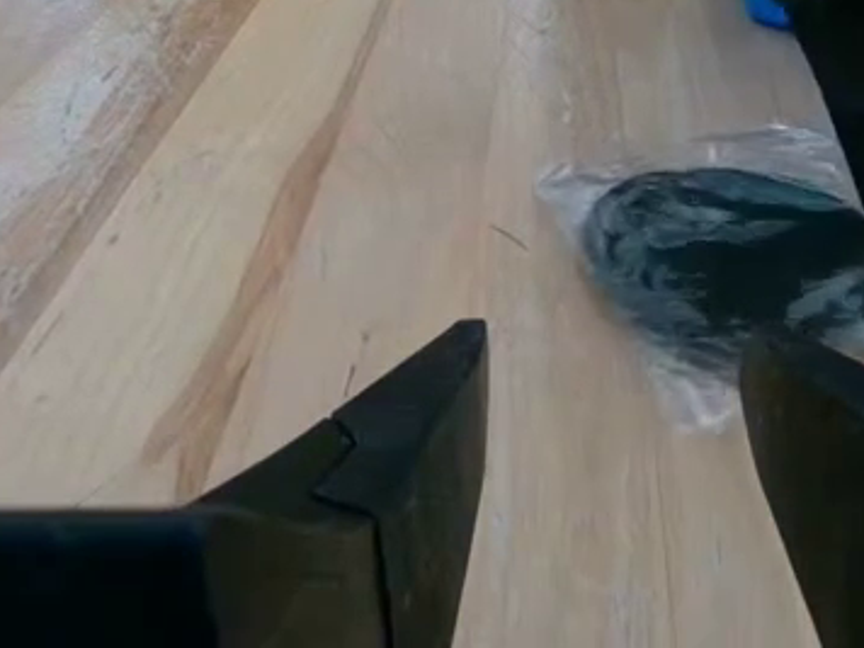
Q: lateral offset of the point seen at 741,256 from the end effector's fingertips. It comes to 5 cm right.
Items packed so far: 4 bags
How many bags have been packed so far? So far, 4 bags have been packed.
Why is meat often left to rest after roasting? Resting helps the meat keep more of its juices when it is cut.
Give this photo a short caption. Gripper above a wooden tabletop
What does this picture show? A dark two-fingered gripper is held over a worn wooden surface, with a dark item in a clear plastic bag on the right.
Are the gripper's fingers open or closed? Open
